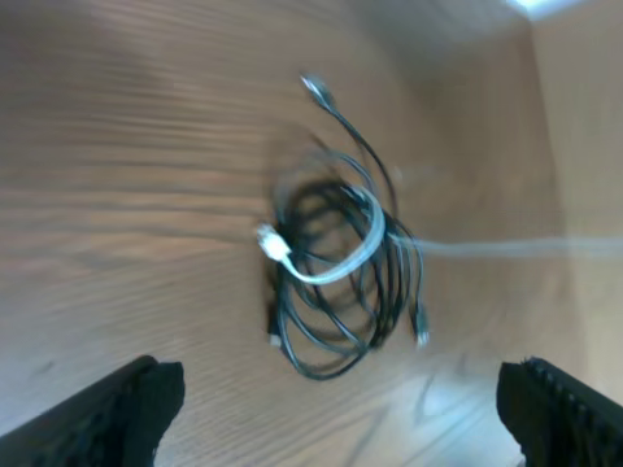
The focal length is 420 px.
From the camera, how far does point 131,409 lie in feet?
0.273

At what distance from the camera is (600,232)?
790 millimetres

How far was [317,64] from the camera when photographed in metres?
0.387

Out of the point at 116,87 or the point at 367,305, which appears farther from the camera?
the point at 367,305

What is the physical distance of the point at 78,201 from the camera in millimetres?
245

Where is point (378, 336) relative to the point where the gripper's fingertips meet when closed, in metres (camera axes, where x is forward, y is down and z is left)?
(0.309, 0.066, -0.059)

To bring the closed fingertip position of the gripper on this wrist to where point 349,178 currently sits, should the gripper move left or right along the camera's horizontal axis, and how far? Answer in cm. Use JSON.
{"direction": "right", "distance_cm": 3.1}

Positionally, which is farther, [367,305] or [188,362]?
[367,305]

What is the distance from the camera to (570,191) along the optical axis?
814 millimetres

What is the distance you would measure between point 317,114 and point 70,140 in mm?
201

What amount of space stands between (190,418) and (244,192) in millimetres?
158

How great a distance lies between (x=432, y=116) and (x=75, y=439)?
520mm

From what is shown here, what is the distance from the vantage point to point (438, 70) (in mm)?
541

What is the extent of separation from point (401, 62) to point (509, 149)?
0.983ft

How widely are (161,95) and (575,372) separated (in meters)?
0.875

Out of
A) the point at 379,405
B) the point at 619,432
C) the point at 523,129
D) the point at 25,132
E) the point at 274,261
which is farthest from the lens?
the point at 523,129

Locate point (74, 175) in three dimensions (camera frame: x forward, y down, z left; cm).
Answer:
(24.5, -3.2, 13.2)

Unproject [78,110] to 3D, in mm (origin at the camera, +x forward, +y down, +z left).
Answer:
(250, -70, 133)

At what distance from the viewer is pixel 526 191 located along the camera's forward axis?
70.4 centimetres

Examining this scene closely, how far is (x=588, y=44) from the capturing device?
0.746 m

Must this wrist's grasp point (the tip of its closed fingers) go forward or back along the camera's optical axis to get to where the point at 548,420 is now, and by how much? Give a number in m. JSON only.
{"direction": "back", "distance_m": 0.019}

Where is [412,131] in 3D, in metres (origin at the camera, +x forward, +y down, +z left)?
(0.482, -0.118, -0.117)

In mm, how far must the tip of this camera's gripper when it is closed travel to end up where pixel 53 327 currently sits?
196

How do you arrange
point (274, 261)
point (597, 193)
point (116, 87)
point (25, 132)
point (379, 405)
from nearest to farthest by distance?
1. point (25, 132)
2. point (116, 87)
3. point (274, 261)
4. point (379, 405)
5. point (597, 193)

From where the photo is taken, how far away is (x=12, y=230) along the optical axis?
0.223 m

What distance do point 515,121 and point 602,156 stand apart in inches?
8.46

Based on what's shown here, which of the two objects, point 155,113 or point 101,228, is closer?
point 101,228
